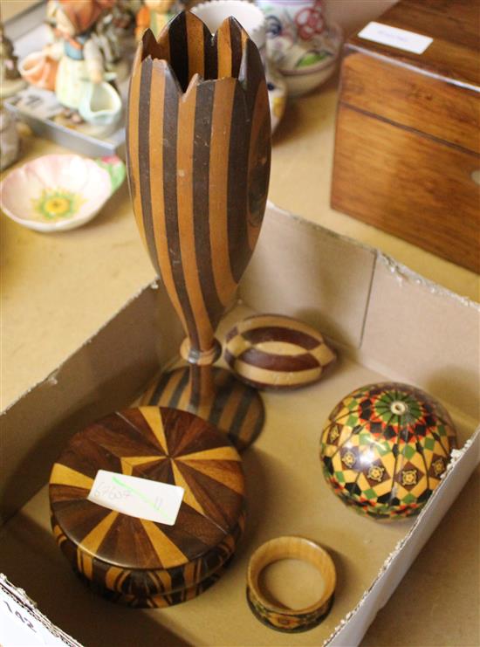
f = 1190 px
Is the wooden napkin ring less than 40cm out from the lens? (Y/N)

N

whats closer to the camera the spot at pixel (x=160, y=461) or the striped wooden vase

The striped wooden vase, I think.

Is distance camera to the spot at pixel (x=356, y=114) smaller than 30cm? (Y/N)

N

